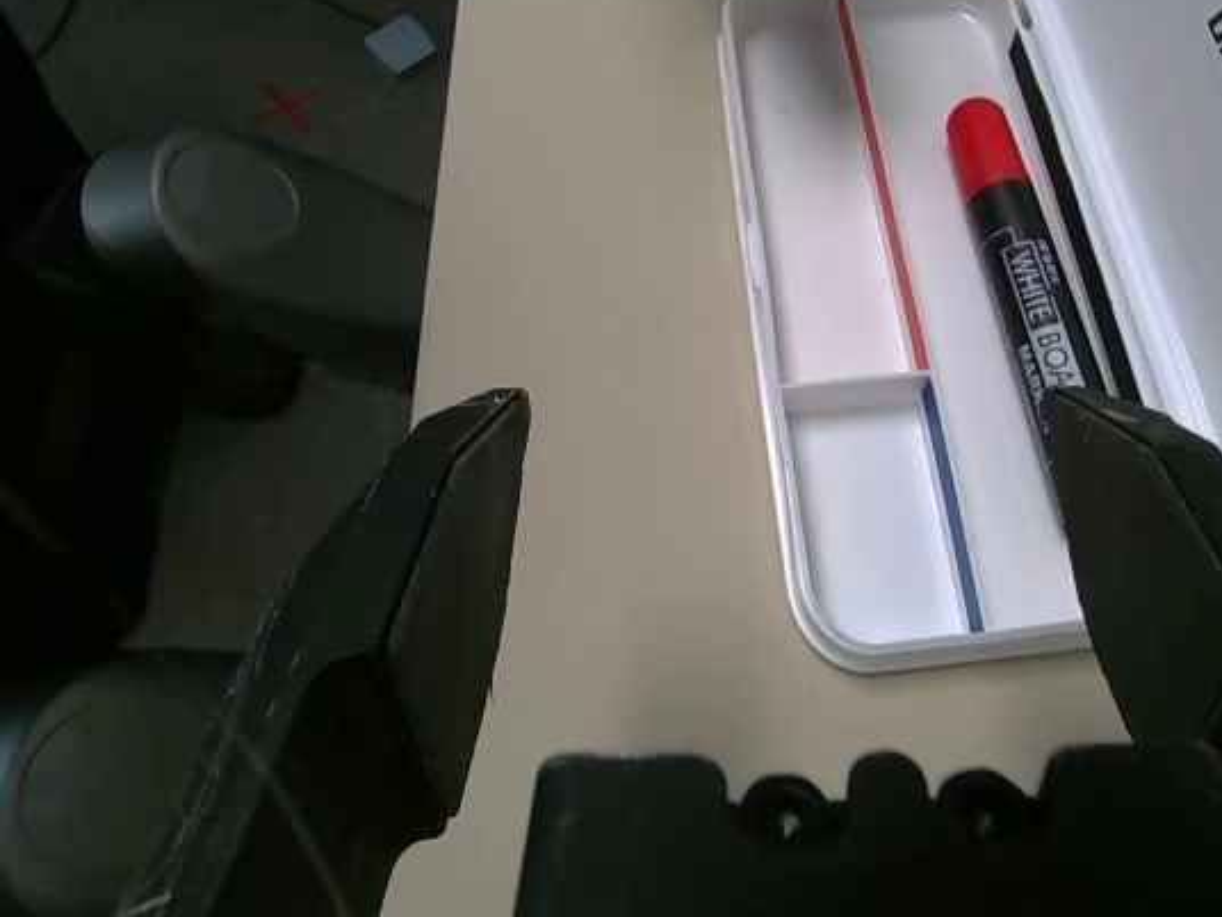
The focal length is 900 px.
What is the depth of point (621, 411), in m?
0.221
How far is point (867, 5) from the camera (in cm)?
27.4
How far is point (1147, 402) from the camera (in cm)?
20.5
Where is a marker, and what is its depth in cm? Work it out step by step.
Pixel: (1045, 334)
Opposite edges: (992, 287), (1059, 265)
Apparent span = √((1059 − 992)² + (287 − 265)²) = 71 px
Real span ≈ 1.7 cm
Distance from the camera = focal length × real span / apparent span = 900 × 1.7 / 71 = 21.5 cm
